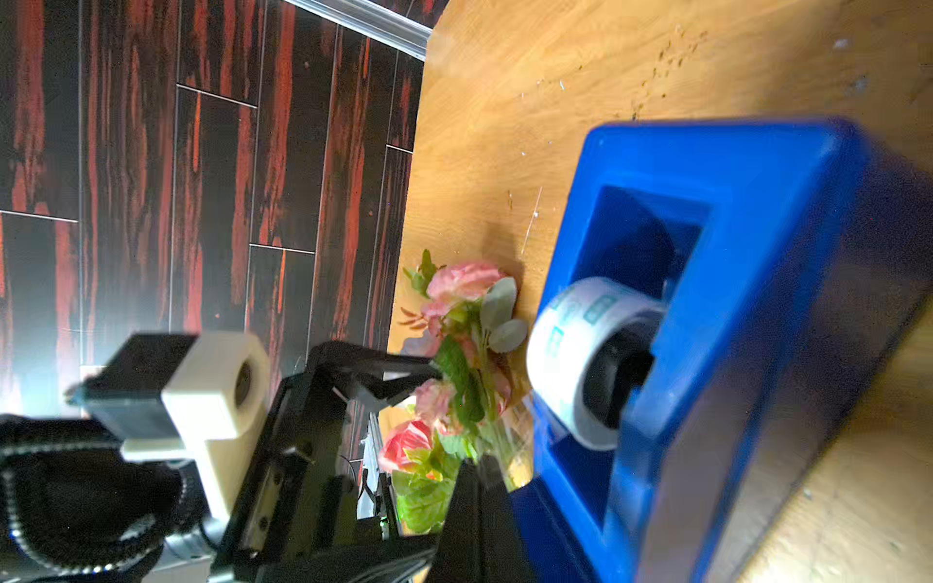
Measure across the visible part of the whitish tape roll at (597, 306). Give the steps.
Physical span: about 3.4 cm
Opposite edges: (562, 422), (612, 281)
Apparent span = sqrt((612 - 562)^2 + (422 - 281)^2) = 150 px
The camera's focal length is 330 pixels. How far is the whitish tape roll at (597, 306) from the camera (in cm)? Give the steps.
Depth = focal length * physical span / apparent span = 330 * 3.4 / 150 = 7.5 cm
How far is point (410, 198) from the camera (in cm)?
58.3
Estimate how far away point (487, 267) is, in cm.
22.9
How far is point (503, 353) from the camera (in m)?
0.225
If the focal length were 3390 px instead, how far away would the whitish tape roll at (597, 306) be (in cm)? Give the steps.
Depth = focal length * physical span / apparent span = 3390 * 3.4 / 150 = 76.8 cm
